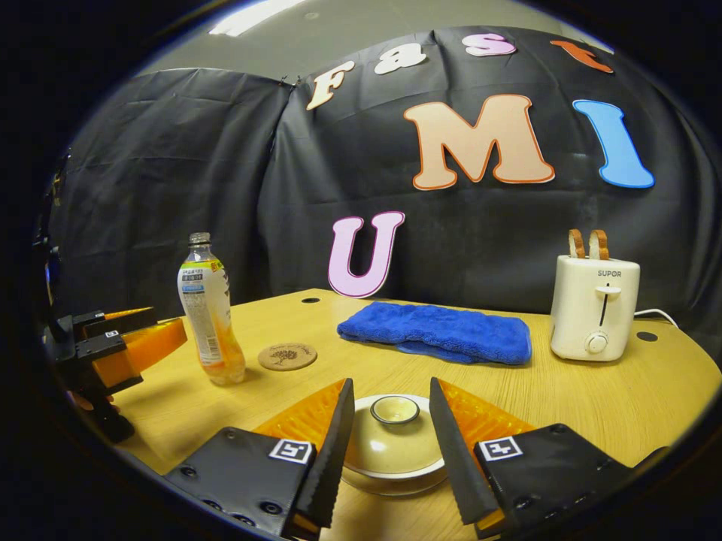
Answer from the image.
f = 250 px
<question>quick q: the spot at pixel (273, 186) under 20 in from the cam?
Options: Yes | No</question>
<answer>No</answer>
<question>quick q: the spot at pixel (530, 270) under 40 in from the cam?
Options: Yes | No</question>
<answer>Yes</answer>
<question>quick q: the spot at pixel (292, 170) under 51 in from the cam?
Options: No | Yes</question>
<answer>Yes</answer>
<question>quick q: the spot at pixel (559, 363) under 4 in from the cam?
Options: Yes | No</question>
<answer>No</answer>
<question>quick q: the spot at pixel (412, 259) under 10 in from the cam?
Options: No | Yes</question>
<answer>No</answer>
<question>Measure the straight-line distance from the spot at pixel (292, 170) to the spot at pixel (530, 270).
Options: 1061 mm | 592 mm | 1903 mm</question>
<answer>1061 mm</answer>
